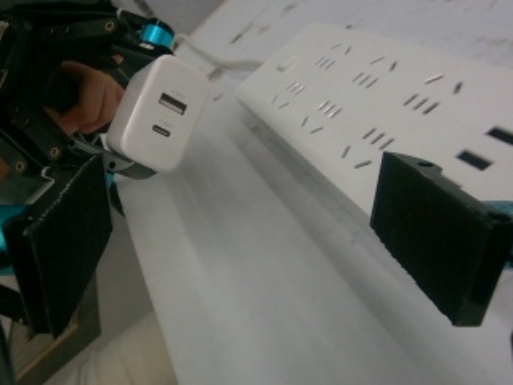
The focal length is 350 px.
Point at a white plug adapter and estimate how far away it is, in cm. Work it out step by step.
Pixel: (161, 105)
Edge pixels: (137, 161), (180, 60)
Span in pixels = √((180 − 137)² + (161 − 60)²) = 110 px
Real span ≈ 4.8 cm
Depth = focal length × real span / span in pixels = 350 × 4.8 / 110 = 15.3 cm
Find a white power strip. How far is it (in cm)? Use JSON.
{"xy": [359, 95], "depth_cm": 19.2}
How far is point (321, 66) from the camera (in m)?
0.231
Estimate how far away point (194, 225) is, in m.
0.262
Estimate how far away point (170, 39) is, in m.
0.180
